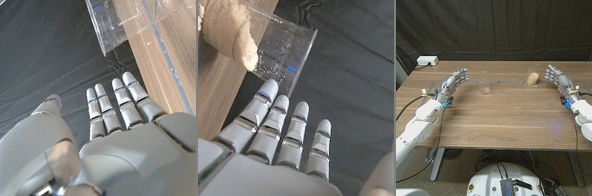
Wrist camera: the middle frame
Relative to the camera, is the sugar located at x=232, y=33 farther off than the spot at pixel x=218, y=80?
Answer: Nope
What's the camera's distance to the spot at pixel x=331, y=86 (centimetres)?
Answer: 57.1 centimetres
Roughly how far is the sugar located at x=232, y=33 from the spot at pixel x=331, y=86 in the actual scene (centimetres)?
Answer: 39.0 centimetres
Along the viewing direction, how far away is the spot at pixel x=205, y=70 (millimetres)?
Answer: 286 millimetres
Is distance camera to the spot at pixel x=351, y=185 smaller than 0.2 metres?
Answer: Nope
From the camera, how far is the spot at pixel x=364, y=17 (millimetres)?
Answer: 635 millimetres
